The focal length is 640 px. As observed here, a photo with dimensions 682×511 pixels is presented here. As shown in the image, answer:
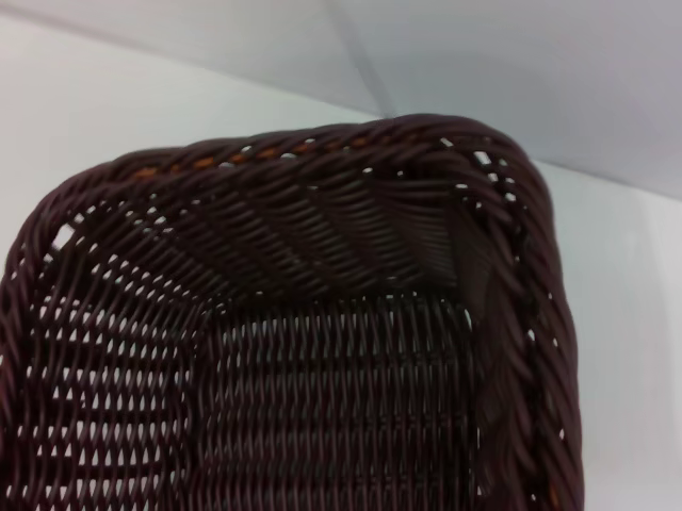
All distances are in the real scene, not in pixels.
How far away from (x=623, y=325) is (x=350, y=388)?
0.13 meters

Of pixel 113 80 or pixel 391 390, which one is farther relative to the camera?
pixel 113 80

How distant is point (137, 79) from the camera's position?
1.407ft

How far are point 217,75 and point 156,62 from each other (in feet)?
0.17

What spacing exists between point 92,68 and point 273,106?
0.15 metres

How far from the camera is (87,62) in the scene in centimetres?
44.7

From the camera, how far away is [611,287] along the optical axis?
1.018ft

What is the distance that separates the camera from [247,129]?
0.39m

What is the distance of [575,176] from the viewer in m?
0.33

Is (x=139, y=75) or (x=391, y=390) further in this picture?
(x=139, y=75)

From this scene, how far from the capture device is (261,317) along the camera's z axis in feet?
1.12

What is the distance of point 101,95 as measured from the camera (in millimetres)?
435

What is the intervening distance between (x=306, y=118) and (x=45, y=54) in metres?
0.22

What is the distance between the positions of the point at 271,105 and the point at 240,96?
0.02m

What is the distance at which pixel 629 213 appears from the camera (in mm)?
318

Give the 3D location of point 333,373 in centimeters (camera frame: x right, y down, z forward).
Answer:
(-0.8, 5.8, 32.1)

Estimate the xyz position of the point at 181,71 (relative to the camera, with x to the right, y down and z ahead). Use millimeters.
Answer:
(-107, -119, 418)

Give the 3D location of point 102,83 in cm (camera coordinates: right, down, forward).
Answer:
(-16.5, -11.7, 43.8)

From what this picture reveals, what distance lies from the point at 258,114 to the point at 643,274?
0.23 m

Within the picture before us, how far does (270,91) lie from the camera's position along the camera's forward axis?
0.39m

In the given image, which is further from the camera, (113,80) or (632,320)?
(113,80)
